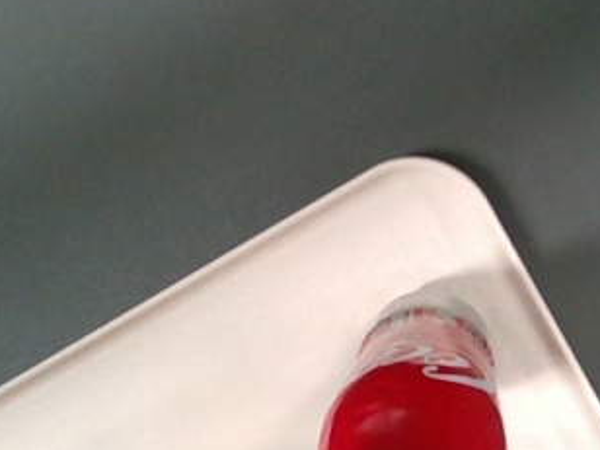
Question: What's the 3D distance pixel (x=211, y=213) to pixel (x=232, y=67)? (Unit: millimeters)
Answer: 62 millimeters

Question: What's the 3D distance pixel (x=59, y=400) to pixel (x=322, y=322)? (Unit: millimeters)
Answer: 127 millimeters

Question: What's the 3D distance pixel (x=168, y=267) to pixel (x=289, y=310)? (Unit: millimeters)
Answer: 56 millimeters

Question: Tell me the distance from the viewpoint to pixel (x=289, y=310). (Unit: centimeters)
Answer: 32.4 centimeters

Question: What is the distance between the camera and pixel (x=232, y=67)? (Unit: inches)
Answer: 12.7 inches

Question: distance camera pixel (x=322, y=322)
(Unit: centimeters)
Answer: 32.1 centimeters

